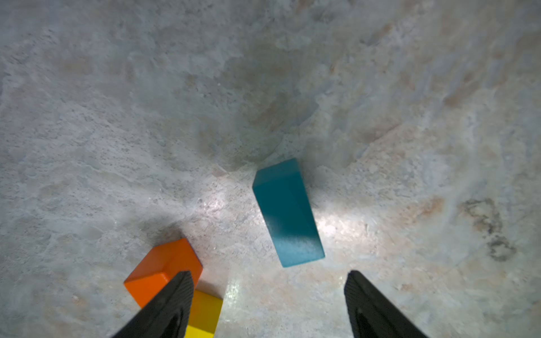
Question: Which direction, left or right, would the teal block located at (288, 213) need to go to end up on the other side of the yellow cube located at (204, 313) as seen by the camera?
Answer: left

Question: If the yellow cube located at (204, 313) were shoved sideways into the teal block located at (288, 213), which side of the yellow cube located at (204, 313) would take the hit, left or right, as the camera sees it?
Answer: right

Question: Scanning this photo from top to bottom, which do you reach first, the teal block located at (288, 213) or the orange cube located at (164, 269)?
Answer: the teal block

